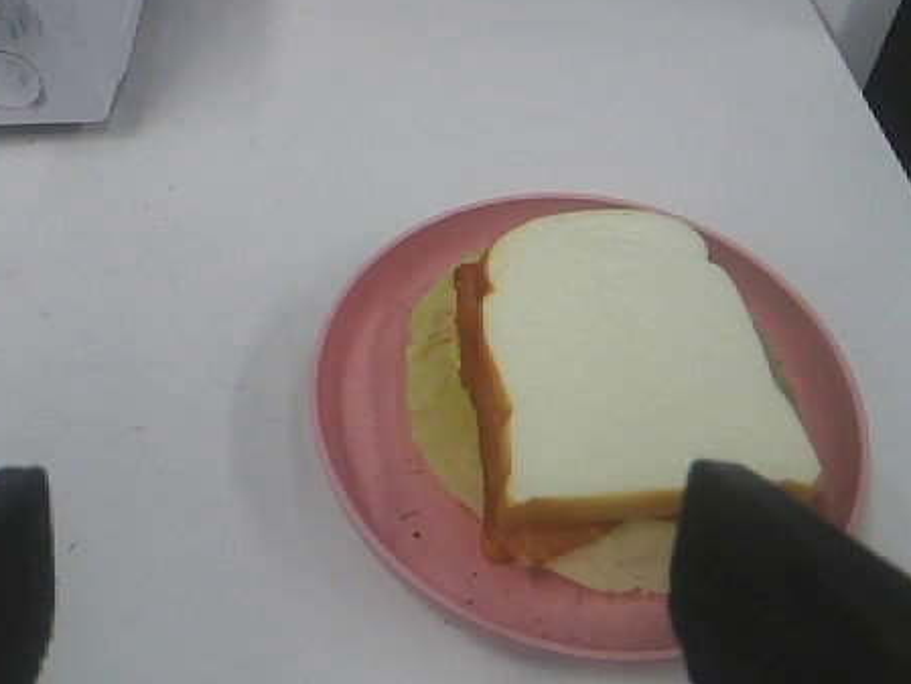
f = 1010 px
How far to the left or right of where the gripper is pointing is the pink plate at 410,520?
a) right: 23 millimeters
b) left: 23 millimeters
a
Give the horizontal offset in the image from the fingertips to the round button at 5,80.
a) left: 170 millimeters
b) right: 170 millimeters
a
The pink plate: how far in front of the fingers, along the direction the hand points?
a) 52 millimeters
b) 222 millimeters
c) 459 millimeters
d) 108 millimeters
b
